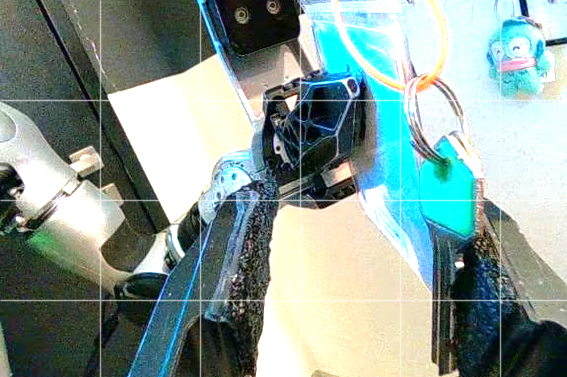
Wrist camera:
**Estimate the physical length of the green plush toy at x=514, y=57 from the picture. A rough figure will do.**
It's 4 inches long.

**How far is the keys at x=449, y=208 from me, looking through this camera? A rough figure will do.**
About 3 inches.

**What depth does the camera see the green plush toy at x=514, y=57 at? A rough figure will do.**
19 inches.

